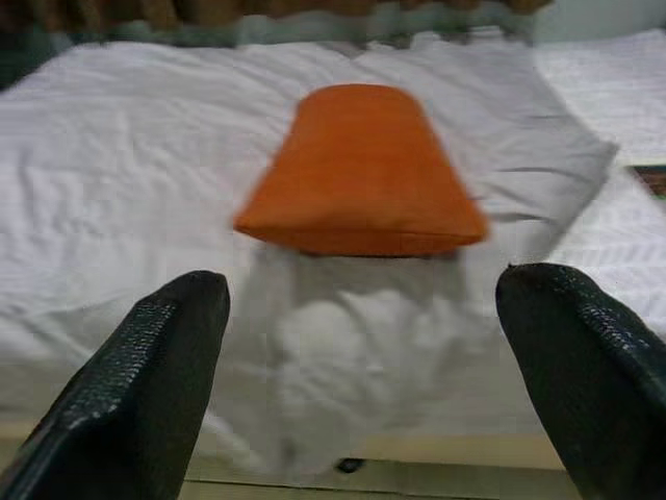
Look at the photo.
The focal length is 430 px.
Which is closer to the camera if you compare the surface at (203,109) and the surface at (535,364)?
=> The surface at (535,364)
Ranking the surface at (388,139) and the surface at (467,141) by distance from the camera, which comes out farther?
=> The surface at (467,141)
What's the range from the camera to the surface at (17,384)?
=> About 51.4 centimetres
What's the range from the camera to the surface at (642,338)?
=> About 6.4 centimetres
